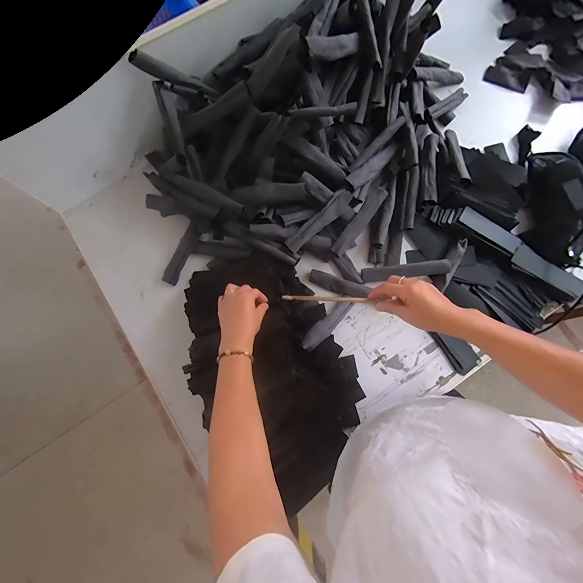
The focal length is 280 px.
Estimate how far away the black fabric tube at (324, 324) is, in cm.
60.2
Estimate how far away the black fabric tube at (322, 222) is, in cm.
63.8
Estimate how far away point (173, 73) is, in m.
0.543
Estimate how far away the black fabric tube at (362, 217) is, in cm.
65.1
